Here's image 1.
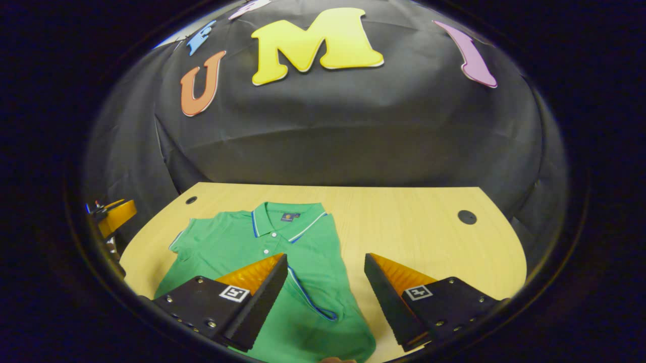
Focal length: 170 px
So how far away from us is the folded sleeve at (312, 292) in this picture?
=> Approx. 18.1 cm.
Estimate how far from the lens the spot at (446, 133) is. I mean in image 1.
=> Approx. 29.7 cm.
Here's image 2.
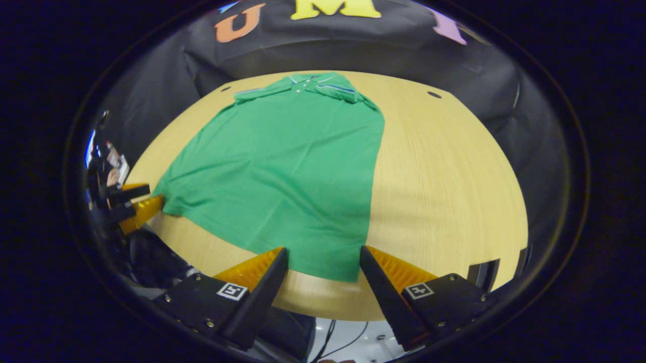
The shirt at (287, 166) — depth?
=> Approx. 19.8 cm.
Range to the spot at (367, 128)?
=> Approx. 23.9 cm.
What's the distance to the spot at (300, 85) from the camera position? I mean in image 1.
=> Approx. 31.6 cm.
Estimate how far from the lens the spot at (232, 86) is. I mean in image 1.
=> Approx. 34.0 cm.
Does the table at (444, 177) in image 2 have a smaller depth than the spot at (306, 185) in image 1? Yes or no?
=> Yes.
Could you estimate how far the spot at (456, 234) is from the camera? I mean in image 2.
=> Approx. 13.2 cm.
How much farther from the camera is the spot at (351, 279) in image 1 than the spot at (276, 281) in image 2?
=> 9.8 cm.
